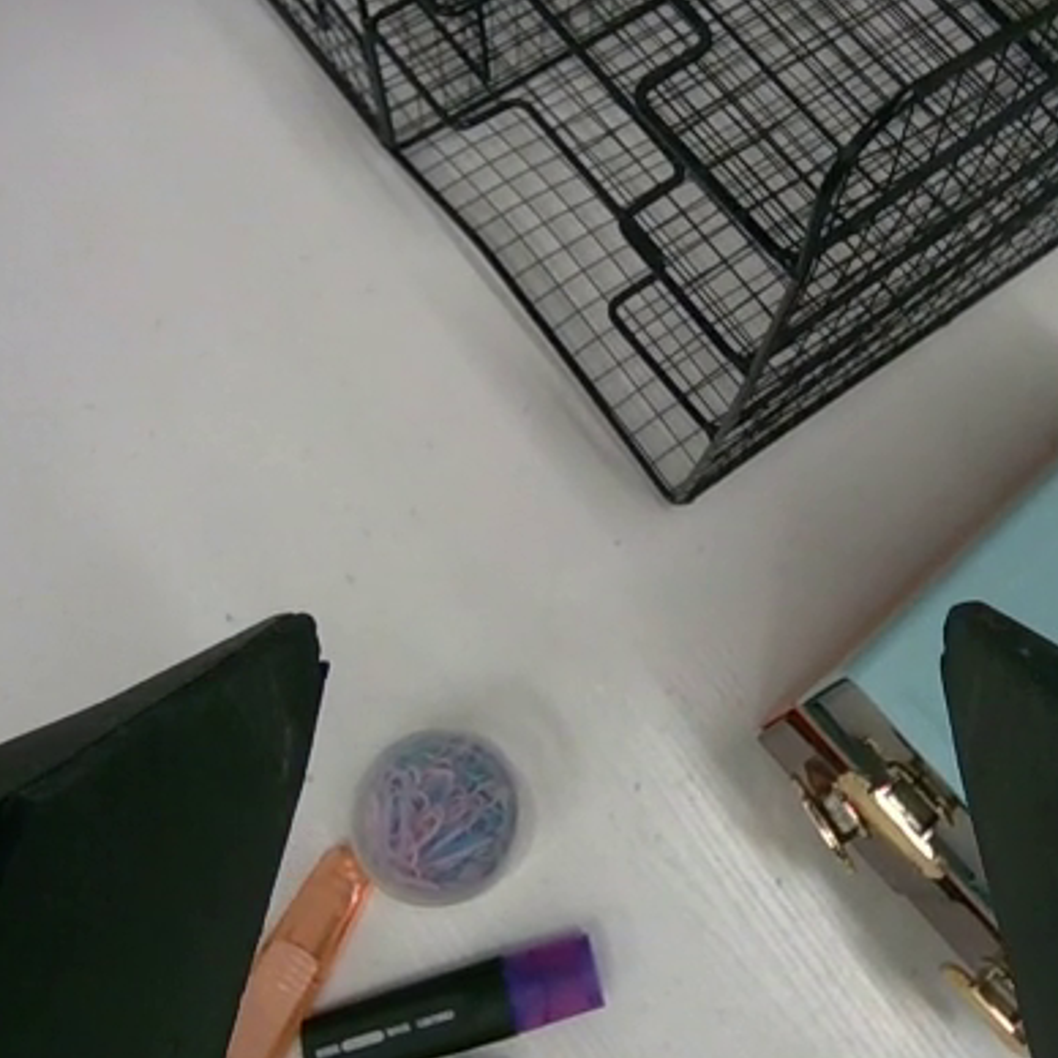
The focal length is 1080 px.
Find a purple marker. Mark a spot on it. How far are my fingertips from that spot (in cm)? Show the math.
Where the fingertips would meet: pixel (629, 633), depth: about 14.9 cm
Purple marker: pixel (489, 1002), depth: about 37.6 cm
Forward = object depth - fingertip depth = 37.6 - 14.9 = 22.7 cm
Right of the fingertips: about -5.7 cm
Down from the fingertips: about 15.9 cm
Straight-line distance = sqrt(forward^2 + right^2 + down^2) = sqrt(22.7^2 + (-5.7)^2 + 15.9^2) = 28.3 cm
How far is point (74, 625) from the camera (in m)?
0.42
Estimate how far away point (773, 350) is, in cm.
33.3
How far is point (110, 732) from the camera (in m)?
0.10
